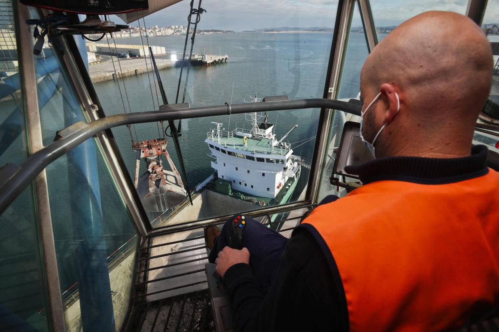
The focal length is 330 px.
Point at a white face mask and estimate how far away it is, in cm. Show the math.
Pixel: (362, 119)
Opposite edges: (367, 149), (395, 92)
Span in the image = √((395 − 367)² + (149 − 92)²) = 64 px
Real span ≈ 10.0 cm
Depth = focal length × real span / span in the image = 330 × 10.0 / 64 = 51.6 cm
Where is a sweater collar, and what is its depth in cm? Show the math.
Pixel: (424, 168)
Opposite edges: (348, 172), (485, 164)
Span in the image = √((485 − 348)² + (172 − 164)²) = 137 px
Real span ≈ 17.4 cm
Depth = focal length × real span / span in the image = 330 × 17.4 / 137 = 41.9 cm
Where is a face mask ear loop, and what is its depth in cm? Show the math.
Pixel: (386, 123)
Opposite edges: (372, 145), (399, 98)
Span in the image = √((399 − 372)² + (145 − 98)²) = 54 px
Real span ≈ 7.1 cm
Depth = focal length × real span / span in the image = 330 × 7.1 / 54 = 43.4 cm
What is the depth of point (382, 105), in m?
0.456
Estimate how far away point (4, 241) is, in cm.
59.5
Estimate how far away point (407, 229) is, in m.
0.379
